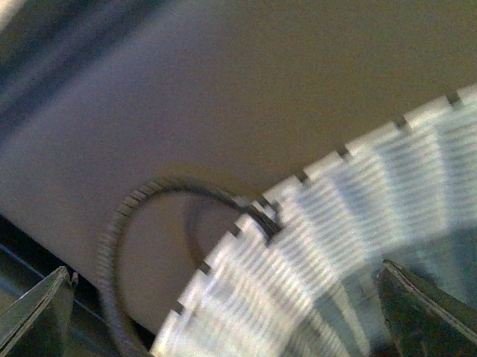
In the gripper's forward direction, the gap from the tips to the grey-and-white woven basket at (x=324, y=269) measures sixteen centimetres.
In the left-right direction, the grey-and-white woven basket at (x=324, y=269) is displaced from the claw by eleven centimetres to the right.
